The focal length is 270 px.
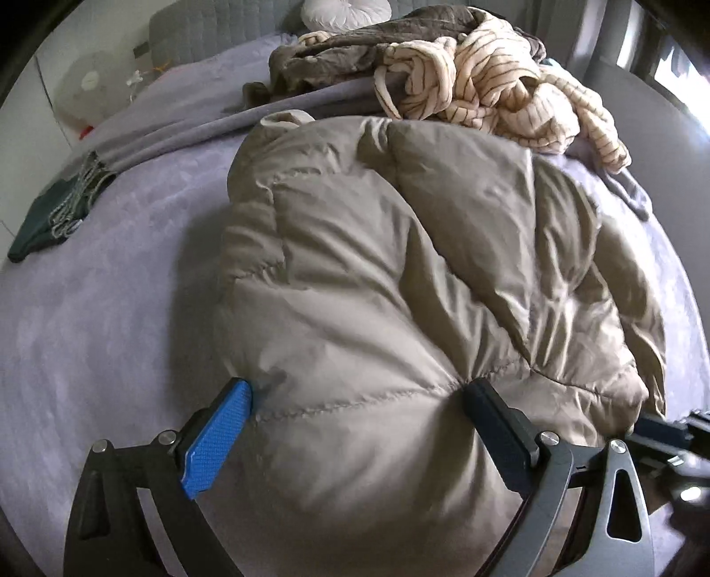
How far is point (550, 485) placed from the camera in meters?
0.04

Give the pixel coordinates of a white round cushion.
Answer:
(346, 9)

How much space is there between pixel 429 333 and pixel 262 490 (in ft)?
0.54

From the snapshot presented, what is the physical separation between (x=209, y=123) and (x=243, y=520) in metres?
0.54

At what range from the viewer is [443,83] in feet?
0.89

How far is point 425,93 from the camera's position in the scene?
308mm

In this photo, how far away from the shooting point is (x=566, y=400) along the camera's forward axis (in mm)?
89

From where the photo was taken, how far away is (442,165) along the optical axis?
0.382ft

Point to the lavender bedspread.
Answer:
(111,310)

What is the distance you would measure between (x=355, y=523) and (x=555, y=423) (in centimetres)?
8.8

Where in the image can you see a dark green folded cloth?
(49, 213)

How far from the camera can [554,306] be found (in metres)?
0.10

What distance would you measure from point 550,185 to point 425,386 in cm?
12.2

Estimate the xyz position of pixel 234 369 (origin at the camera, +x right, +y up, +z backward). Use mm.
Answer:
(-55, -30, -113)

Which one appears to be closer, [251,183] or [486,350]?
[486,350]

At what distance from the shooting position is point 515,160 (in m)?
0.11

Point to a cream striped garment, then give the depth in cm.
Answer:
(496, 89), 29.6 cm

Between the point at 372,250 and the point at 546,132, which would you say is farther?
the point at 546,132

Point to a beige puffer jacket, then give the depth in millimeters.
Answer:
(400,288), 109 millimeters

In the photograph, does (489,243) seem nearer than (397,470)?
No

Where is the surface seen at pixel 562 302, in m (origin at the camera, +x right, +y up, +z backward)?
(0.099, 0.000, -0.105)

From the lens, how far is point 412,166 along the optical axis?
12.2 centimetres
